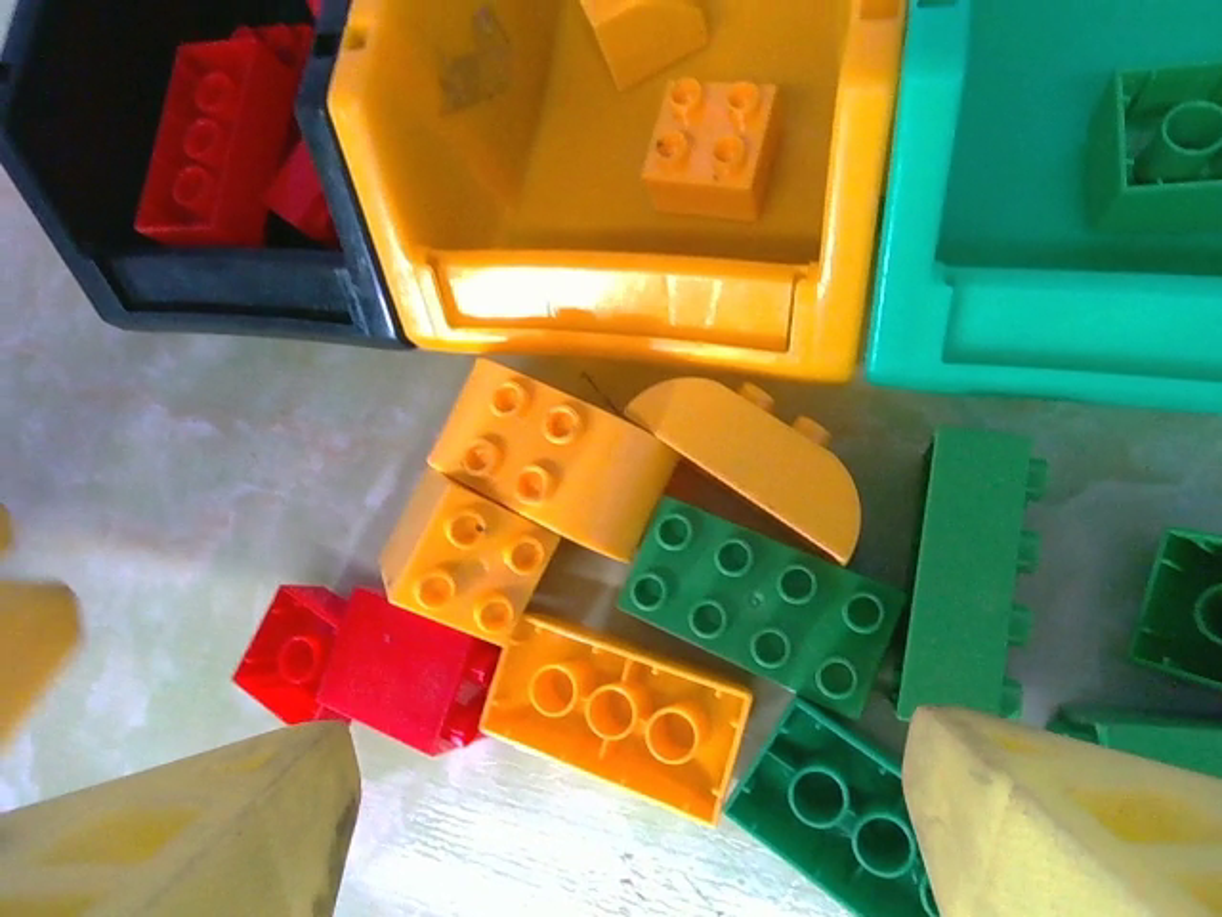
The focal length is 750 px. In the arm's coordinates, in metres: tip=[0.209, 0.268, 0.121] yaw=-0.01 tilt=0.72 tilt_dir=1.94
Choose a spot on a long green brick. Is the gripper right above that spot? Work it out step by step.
Long green brick: at (965, 625)
Where the gripper would land: (744, 693)
Error right in the image ≈ 0.048 m
Error up in the image ≈ 0.014 m
Image right, in the arm's axes = (cos(yaw), sin(yaw)) = (cos(-0.01), sin(-0.01)) = (1.000, -0.010)
Image up, in the arm's axes = (-sin(yaw), cos(yaw)) = (0.010, 1.000)
Move = error right × image right + error up × image up = 0.048 × (1.000, -0.010) + 0.014 × (0.010, 1.000) = (0.048, 0.014) m
New position = tip + move = (0.209, 0.268) + (0.048, 0.014) = (0.257, 0.282) m
Length of the move = √(0.048² + 0.014²) = 0.050 m
Lined up (within 0.02 m)? 0.050 ≥ 0.02, so no
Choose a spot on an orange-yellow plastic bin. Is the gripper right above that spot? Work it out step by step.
Orange-yellow plastic bin: at (493, 144)
Where the gripper would land: (744, 693)
Error right in the image ≈ -0.063 m
Error up in the image ≈ 0.153 m
Image right, in the arm's axes = (cos(yaw), sin(yaw)) = (cos(-0.01), sin(-0.01)) = (1.000, -0.010)
Image up, in the arm's axes = (-sin(yaw), cos(yaw)) = (0.010, 1.000)
Move = error right × image right + error up × image up = -0.063 × (1.000, -0.010) + 0.153 × (0.010, 1.000) = (-0.061, 0.154) m
New position = tip + move = (0.209, 0.268) + (-0.061, 0.154) = (0.148, 0.422) m
Length of the move = √((-0.061)² + 0.154²) = 0.166 m
Lined up (within 0.02 m)? 0.166 ≥ 0.02, so no
